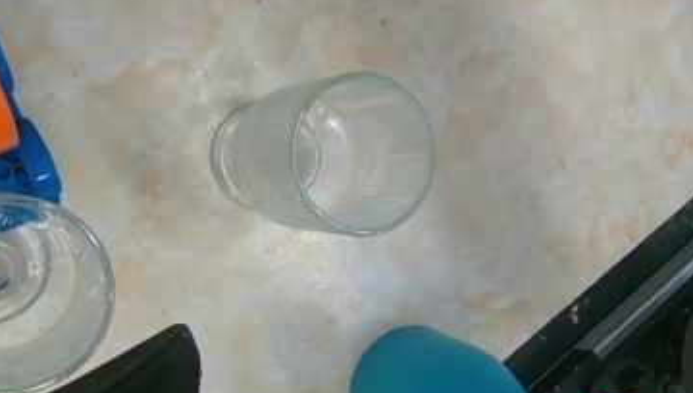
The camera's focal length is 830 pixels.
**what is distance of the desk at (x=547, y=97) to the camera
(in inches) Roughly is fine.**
21

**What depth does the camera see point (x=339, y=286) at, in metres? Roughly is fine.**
0.47

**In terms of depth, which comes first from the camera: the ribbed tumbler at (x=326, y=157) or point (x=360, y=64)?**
ribbed tumbler at (x=326, y=157)

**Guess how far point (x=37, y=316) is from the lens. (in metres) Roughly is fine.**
0.33

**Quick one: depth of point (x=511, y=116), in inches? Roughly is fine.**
20

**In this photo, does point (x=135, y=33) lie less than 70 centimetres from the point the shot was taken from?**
yes

